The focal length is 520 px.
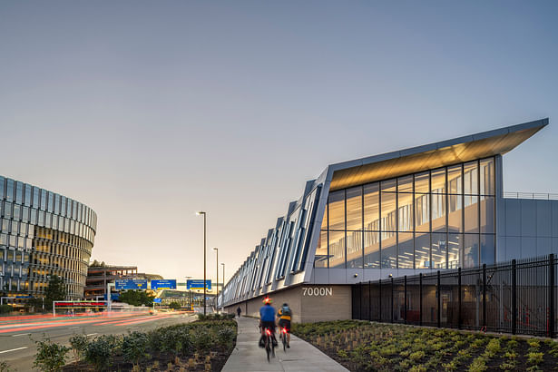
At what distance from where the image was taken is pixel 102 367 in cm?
1249

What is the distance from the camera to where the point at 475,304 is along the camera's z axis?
18359 mm

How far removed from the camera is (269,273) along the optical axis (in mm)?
48625

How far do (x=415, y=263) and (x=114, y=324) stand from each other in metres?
26.4

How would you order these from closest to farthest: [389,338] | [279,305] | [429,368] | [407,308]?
[429,368] → [389,338] → [407,308] → [279,305]

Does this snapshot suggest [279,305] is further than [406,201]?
Yes

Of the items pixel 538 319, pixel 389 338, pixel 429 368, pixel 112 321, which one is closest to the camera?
pixel 429 368

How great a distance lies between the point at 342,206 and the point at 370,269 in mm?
4331

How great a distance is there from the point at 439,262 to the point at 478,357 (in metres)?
22.4

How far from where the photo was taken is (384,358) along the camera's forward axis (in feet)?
45.1

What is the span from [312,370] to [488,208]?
2478 cm

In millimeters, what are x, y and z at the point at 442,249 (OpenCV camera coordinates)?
(10562, 4137, 33688)

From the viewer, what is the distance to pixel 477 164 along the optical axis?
3475cm

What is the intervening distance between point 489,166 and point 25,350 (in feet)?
95.0

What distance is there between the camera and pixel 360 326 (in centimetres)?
2570

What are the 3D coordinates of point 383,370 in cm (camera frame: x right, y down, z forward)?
(247, 437, 1233)

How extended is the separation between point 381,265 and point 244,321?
17.8 meters

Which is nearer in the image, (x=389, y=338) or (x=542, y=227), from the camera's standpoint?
(x=389, y=338)

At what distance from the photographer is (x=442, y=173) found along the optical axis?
34969 millimetres

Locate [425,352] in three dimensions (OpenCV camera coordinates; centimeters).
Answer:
(400, 455, 1425)

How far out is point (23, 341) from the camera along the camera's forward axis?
24469 millimetres

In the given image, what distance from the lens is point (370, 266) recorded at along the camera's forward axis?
32844mm

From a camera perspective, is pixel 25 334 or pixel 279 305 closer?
pixel 25 334
